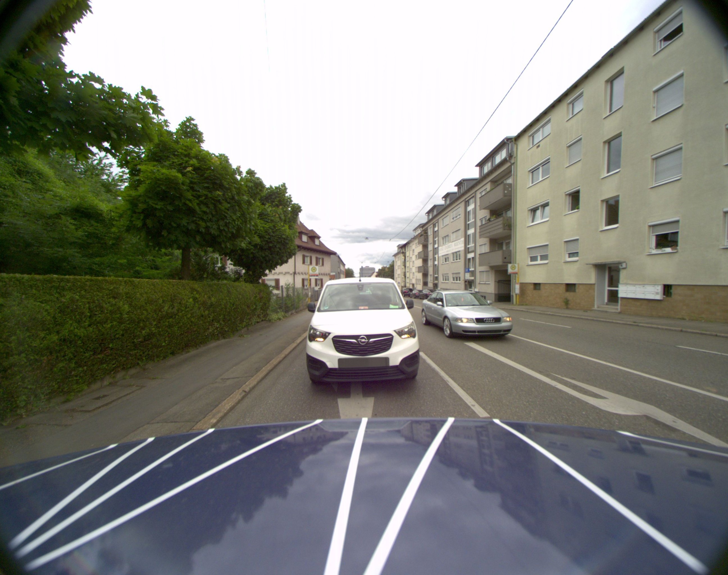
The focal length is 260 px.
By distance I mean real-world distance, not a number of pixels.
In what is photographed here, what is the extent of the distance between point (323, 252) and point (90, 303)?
3137cm

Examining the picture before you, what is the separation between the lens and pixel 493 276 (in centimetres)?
2441

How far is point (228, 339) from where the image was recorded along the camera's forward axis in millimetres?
7321

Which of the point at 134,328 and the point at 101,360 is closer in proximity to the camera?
the point at 101,360

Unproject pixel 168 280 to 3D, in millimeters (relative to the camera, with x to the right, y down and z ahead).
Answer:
(-8068, -410, 10478)

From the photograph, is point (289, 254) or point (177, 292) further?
point (289, 254)

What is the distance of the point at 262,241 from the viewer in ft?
30.2

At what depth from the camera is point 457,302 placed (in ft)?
31.8

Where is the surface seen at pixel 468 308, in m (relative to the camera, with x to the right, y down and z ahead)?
(3.36, 0.60, 8.30)

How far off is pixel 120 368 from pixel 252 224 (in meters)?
4.10

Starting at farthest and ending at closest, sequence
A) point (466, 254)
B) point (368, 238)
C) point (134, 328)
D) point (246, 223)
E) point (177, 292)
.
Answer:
1. point (368, 238)
2. point (466, 254)
3. point (246, 223)
4. point (177, 292)
5. point (134, 328)

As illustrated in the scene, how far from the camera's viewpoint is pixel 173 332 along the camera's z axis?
200 inches

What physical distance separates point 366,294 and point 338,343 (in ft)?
5.71

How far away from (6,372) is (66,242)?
6513 millimetres

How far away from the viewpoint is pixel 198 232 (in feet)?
17.5

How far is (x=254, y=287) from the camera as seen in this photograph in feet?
33.1

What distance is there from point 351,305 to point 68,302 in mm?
4403

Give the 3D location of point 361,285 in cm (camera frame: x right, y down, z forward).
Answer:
(-8, -11, 538)

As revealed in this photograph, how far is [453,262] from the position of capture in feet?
113

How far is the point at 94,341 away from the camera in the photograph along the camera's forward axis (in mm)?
3552

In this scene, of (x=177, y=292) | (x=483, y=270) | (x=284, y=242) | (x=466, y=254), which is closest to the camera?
(x=177, y=292)

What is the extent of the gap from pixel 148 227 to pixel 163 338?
2143 mm

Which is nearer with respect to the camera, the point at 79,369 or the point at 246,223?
the point at 79,369
